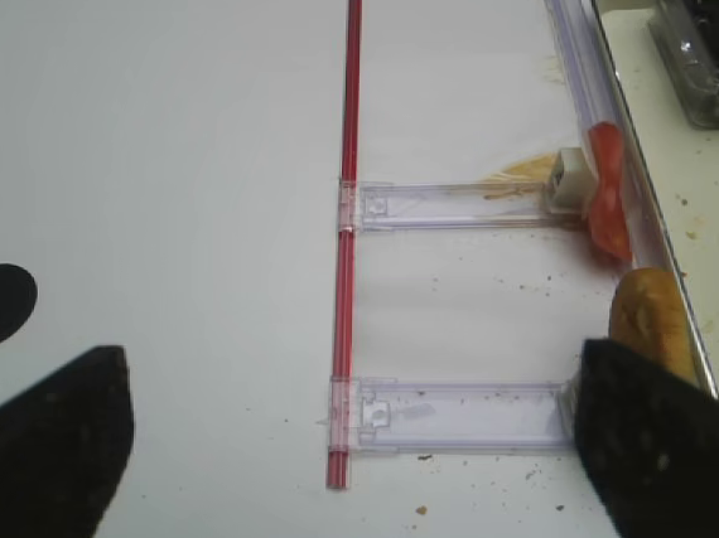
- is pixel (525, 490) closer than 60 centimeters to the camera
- yes
